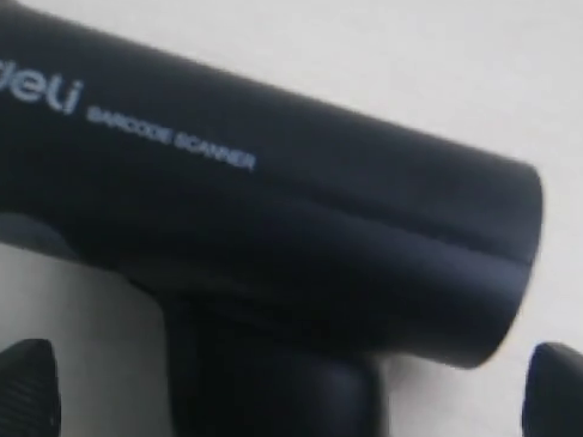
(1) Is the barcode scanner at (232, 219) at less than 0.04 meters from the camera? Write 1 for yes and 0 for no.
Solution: 0
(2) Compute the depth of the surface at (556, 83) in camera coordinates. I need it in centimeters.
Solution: 17.1 centimeters.
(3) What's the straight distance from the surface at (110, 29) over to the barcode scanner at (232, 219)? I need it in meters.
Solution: 0.098 meters.
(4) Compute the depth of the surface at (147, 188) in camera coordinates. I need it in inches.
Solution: 3.9 inches.
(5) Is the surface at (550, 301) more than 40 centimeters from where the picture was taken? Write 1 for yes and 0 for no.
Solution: 0
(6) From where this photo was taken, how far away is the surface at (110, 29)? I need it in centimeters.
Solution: 17.0 centimeters.
